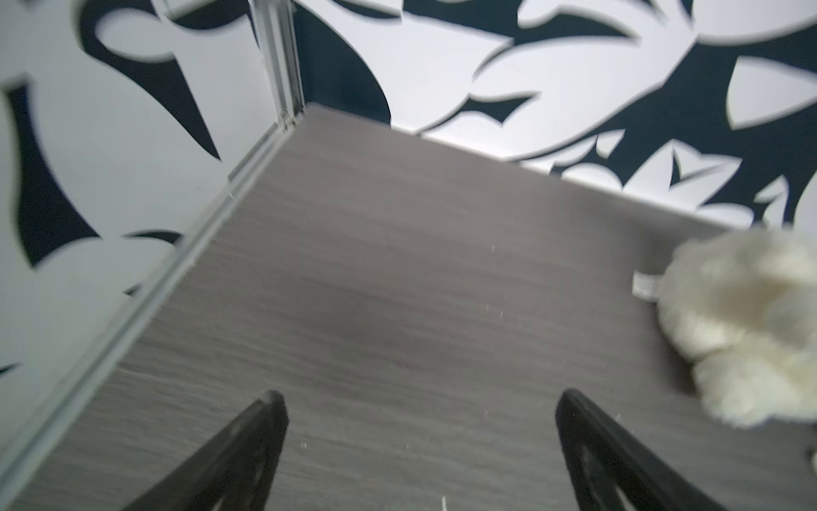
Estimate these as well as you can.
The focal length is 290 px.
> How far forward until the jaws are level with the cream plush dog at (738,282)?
Around 0.133 meters
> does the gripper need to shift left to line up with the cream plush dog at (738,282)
No
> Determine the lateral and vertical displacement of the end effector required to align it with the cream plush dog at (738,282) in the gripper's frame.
0.265 meters to the right / 0.043 meters down
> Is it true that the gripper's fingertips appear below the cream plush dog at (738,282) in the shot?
Yes
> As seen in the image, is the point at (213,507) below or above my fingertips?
Below
